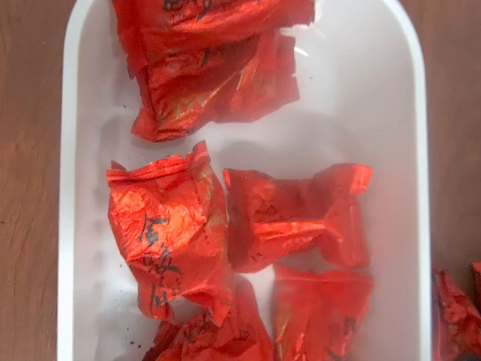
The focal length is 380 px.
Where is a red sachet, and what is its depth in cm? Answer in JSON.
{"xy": [165, 210], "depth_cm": 18.3}
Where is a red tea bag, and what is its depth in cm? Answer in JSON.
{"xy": [320, 302], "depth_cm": 20.2}
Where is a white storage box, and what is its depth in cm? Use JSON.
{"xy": [357, 118], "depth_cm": 23.3}
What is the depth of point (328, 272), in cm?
21.0
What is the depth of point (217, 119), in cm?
22.6
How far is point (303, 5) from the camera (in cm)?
19.5
